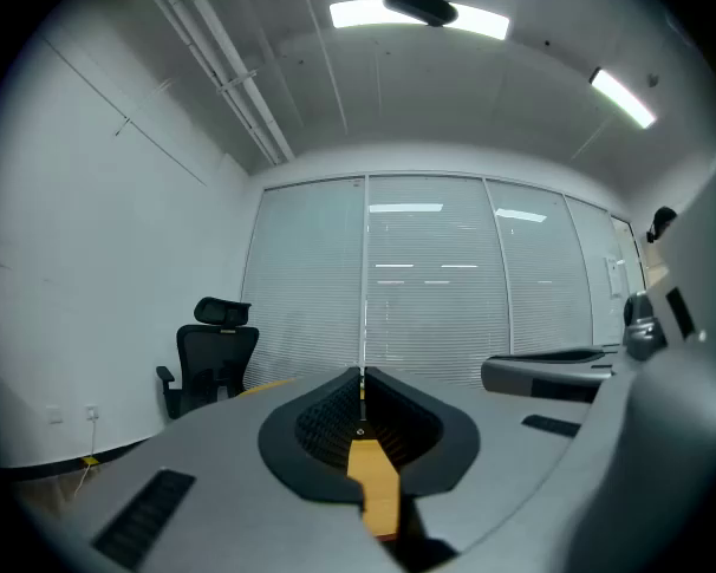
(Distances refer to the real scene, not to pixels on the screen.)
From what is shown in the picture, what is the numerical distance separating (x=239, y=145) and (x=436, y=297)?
7.772 feet

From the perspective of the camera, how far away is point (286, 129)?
169.6 centimetres

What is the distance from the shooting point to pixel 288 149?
1.459m

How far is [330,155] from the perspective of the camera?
4.891 ft

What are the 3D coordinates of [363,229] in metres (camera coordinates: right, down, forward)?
(0.039, -0.420, 1.282)

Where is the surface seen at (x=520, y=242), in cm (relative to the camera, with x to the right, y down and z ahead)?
(128.0, -34.4, 109.3)

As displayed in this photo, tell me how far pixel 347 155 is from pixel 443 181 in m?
0.907

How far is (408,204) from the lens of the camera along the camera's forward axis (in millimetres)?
1272

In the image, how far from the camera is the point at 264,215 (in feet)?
4.792

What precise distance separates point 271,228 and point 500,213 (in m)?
1.928

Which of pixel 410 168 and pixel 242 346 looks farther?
pixel 410 168

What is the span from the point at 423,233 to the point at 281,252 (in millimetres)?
1094

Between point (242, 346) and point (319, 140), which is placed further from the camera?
point (319, 140)

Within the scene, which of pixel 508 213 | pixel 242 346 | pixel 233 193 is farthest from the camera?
pixel 233 193

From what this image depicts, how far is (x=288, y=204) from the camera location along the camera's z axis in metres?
1.437

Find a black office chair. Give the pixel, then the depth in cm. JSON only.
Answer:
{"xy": [209, 350], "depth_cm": 75.5}

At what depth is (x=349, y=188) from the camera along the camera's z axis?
1379mm

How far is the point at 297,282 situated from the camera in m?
1.278
